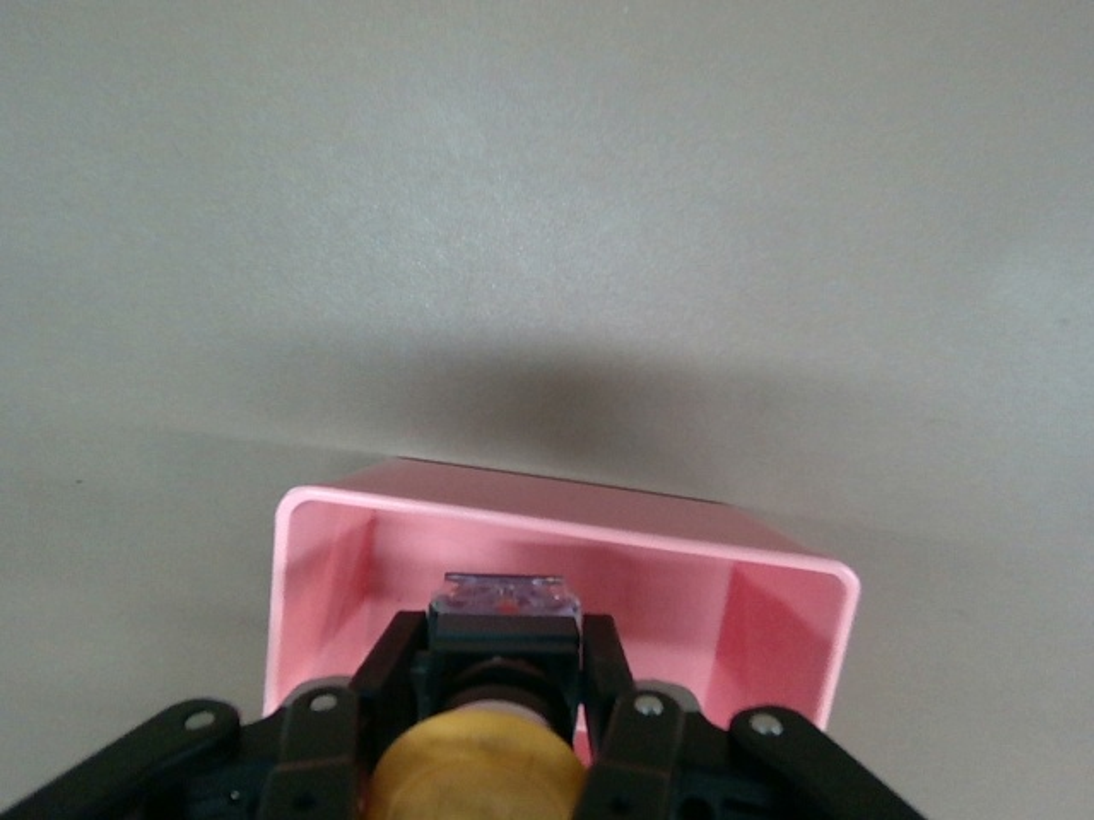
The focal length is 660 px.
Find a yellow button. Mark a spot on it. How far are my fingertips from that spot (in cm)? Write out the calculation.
Where the fingertips would meet: pixel (507, 653), depth ≈ 16.4 cm
Yellow button: pixel (477, 779), depth ≈ 10.3 cm
Ahead = object depth - fingertip depth = 10.3 - 16.4 = -6.1 cm
Right of the fingertips ≈ -0.1 cm
Down from the fingertips ≈ -0.2 cm
Total distance = sqrt(ahead^2 + right^2 + down^2) = sqrt((-6.1)^2 + (-0.1)^2 + (-0.2)^2) = 6.1 cm
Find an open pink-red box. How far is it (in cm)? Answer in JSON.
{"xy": [549, 523], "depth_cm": 16.5}
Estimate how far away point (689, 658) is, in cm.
23.9
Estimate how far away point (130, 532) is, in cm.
23.2
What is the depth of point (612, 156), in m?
0.214
